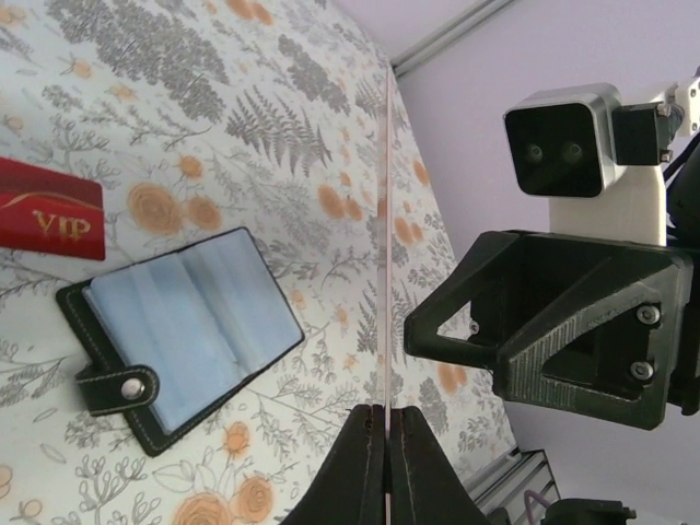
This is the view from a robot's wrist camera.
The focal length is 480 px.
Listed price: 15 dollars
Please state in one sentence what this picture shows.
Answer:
The picture shows a red VIP card and an open card holder with a dark border and a snap strap on a floral-patterned surface, with robotic grippers in view.
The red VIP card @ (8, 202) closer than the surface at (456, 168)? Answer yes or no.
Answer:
yes
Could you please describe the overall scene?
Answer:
A surface covered in a pattern of grey foliage and orange flowers holds a red card and a dark-edged holder with pale, translucent pages. A dark gripper with a camera mounted above it appears on the right, and dark gripper fingers holding a thin, pale, upright item enter from the bottom. A plain pale lilac surface is visible beyond the patterned one.
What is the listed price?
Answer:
The listed price is 15 dollars.
